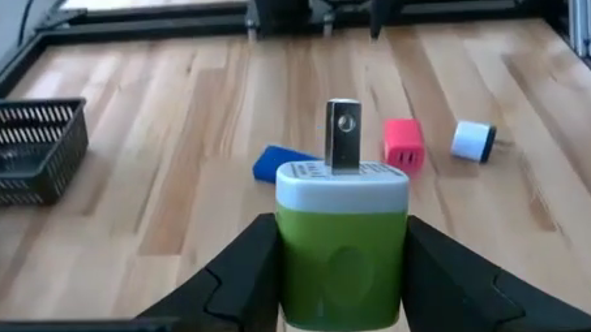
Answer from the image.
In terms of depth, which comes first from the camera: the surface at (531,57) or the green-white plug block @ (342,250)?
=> the green-white plug block @ (342,250)
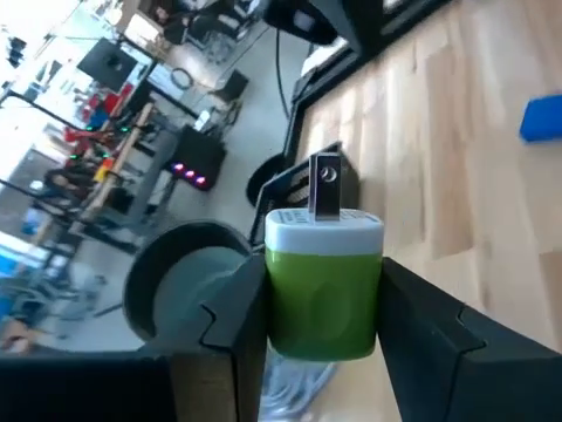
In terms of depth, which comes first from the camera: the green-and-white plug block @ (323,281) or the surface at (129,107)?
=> the green-and-white plug block @ (323,281)
